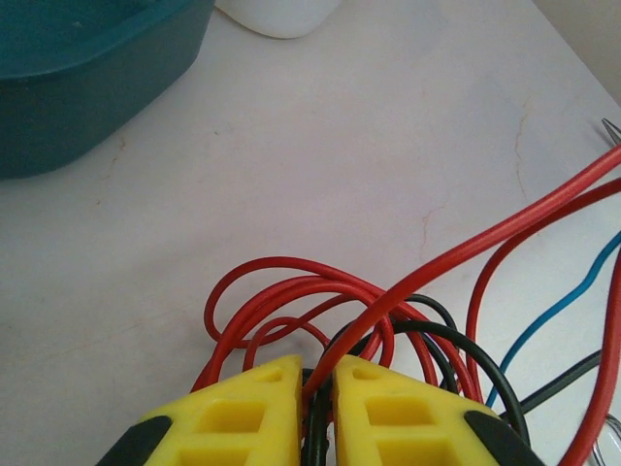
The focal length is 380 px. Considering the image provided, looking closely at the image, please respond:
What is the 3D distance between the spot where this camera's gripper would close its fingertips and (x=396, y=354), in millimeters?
93

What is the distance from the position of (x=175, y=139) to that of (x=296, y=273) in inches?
3.29

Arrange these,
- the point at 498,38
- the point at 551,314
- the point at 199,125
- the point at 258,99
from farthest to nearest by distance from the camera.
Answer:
the point at 498,38
the point at 551,314
the point at 258,99
the point at 199,125

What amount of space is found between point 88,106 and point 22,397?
9.2 centimetres

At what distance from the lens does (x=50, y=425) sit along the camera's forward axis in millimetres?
114

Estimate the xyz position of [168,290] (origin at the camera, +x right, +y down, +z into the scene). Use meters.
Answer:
(-0.055, 0.022, 0.146)

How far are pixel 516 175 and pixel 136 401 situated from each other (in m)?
0.288

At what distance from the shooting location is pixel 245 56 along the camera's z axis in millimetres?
220

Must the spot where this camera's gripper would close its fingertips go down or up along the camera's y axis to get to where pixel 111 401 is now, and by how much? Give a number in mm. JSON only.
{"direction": "down", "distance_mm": 20}

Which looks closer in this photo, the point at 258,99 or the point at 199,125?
the point at 199,125

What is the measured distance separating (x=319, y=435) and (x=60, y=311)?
4.00 inches

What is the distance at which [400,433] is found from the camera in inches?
2.31

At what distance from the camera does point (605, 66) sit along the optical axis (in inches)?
19.99

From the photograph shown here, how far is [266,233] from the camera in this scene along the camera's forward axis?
0.175 m

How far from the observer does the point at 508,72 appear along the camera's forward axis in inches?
14.45

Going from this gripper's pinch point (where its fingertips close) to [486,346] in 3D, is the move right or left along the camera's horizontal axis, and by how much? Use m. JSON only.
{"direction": "right", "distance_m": 0.092}

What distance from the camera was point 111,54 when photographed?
0.348 ft

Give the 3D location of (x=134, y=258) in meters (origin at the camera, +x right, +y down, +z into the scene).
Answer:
(-0.068, 0.010, 0.145)

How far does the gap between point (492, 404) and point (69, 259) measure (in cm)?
19.4

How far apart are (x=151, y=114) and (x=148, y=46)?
57 mm

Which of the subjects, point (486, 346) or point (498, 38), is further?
point (498, 38)

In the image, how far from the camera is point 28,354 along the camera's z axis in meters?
0.119

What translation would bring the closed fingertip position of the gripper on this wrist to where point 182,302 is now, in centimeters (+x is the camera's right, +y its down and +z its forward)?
(-5.1, -0.8, 5.3)

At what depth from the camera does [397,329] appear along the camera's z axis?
0.101 m

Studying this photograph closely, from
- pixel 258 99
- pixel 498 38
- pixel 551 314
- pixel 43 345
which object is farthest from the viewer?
pixel 498 38

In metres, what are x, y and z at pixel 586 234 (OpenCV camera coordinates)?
(0.215, 0.002, 0.295)

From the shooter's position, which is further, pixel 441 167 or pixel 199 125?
pixel 441 167
